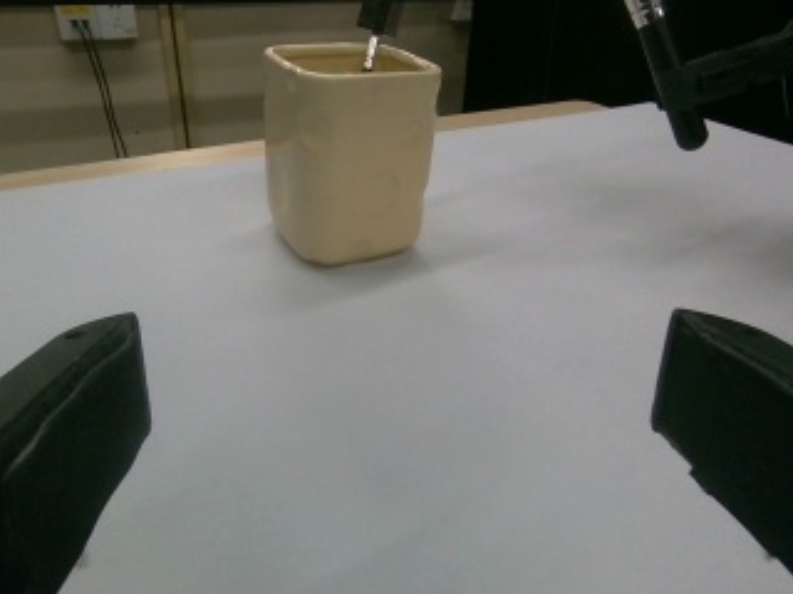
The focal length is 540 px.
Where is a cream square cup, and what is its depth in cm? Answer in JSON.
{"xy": [348, 117], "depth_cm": 26.3}
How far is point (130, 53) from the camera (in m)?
1.32
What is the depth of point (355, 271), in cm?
31.6
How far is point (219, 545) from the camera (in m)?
0.17
